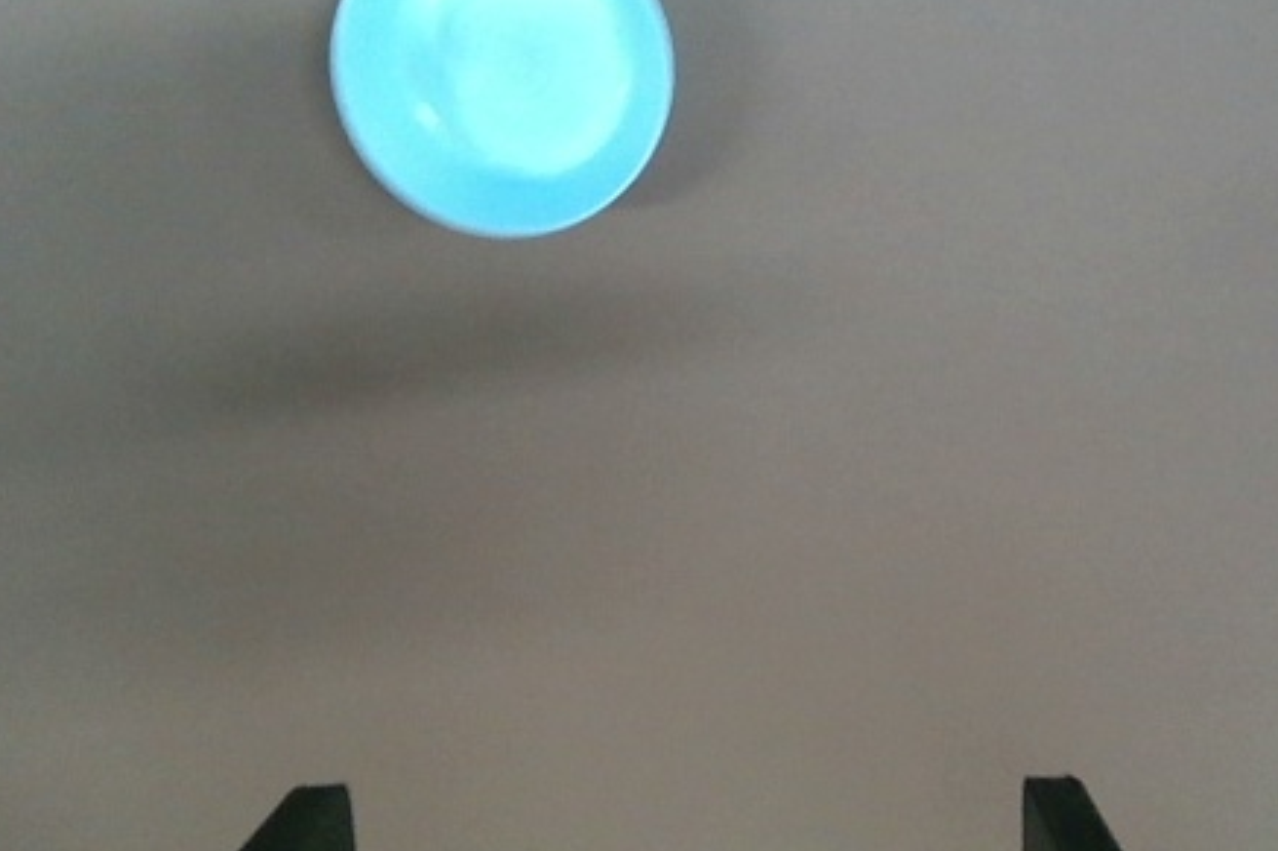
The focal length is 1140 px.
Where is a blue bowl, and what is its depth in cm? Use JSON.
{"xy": [501, 48], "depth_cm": 44.0}
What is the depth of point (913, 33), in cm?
45.5
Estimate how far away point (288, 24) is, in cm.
43.4
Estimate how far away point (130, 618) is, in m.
0.528
